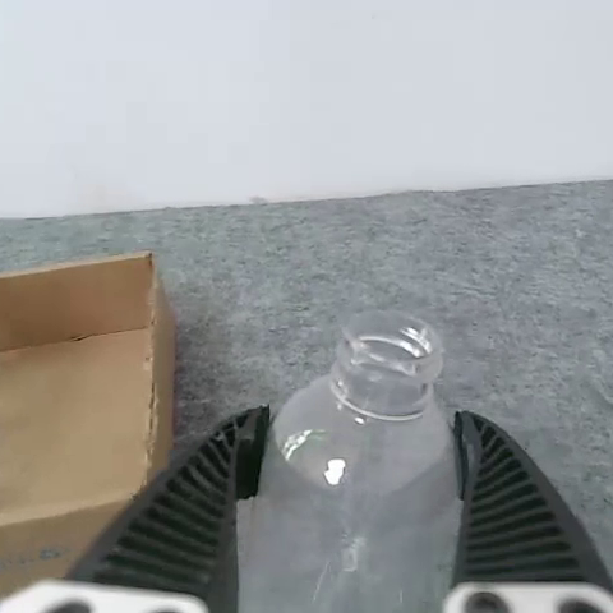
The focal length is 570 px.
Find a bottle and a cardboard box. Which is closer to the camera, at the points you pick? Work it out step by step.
Bottle: pixel (355, 520), depth ≈ 11.5 cm
Cardboard box: pixel (79, 335), depth ≈ 37.6 cm
Comparison: 11.5 < 37.6
Answer: bottle
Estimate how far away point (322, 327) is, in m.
0.384
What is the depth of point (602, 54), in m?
0.454
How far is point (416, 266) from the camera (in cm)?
43.2
